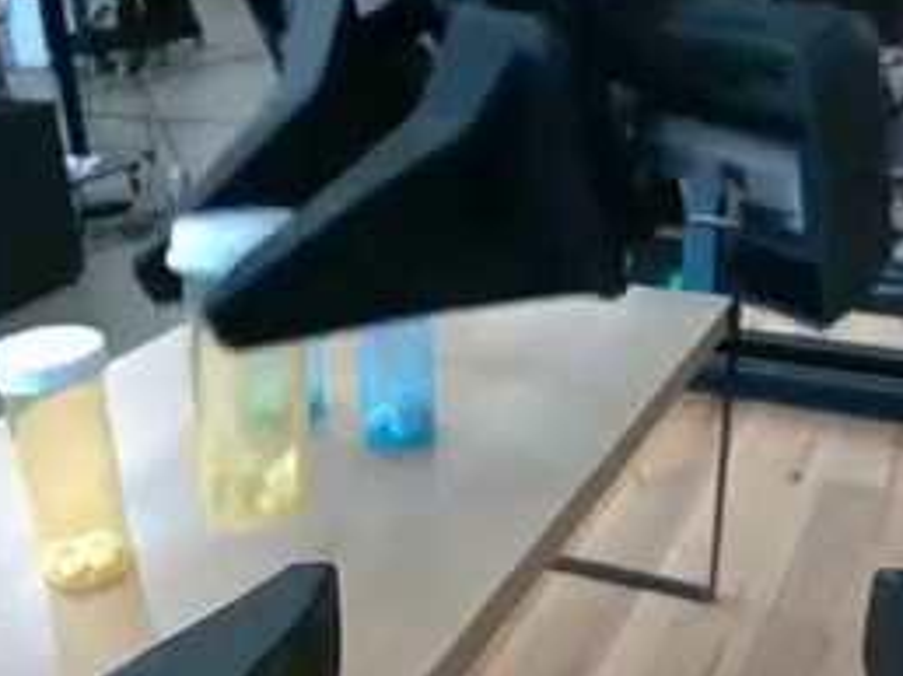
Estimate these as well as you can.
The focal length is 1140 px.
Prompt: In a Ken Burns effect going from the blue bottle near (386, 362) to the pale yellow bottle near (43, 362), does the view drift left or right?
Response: left

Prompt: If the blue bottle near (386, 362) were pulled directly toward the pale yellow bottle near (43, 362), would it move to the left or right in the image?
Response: left

